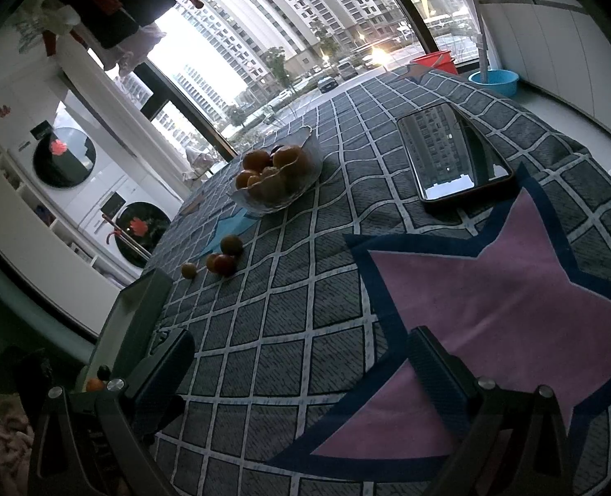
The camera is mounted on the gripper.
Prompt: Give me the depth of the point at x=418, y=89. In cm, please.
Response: 30.9cm

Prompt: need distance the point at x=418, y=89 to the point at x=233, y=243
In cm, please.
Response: 35.6cm

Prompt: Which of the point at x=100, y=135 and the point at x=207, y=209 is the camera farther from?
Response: the point at x=100, y=135

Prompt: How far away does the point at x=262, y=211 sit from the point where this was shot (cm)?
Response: 28.6cm

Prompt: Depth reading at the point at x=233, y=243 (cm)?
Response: 27.0cm

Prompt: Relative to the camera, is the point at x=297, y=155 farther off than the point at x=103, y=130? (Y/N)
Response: N

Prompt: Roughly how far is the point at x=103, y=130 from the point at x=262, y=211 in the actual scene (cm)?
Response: 217.3cm

